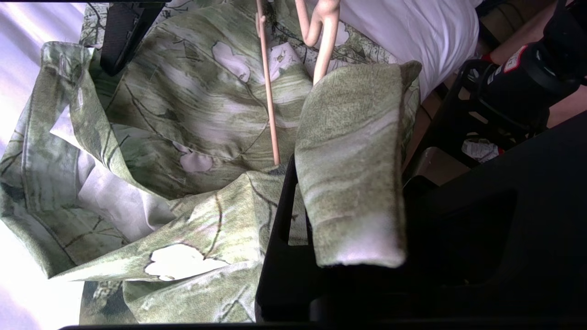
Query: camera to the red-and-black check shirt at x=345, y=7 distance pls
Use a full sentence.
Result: I don't see any red-and-black check shirt in this image.
Query: How far is the spot at pixel x=201, y=91 from the spot at pixel x=457, y=91? Use a full sentence.
Result: The straight-line distance between the spot at pixel x=201, y=91 and the spot at pixel x=457, y=91 is 37.7 cm.
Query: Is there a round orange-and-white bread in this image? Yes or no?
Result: no
Query: Now find how far the spot at pixel x=28, y=183 is from the shirt at x=184, y=114. Reply in plain English.
Result: Straight-line distance, the shirt at x=184, y=114 to the spot at pixel x=28, y=183: 11.2 cm.
Query: Any idea how far the spot at pixel x=69, y=39 is from the spot at pixel x=108, y=247? Use a full sentence.
Result: distance from the spot at pixel x=69, y=39 to the spot at pixel x=108, y=247 is roughly 18.9 cm
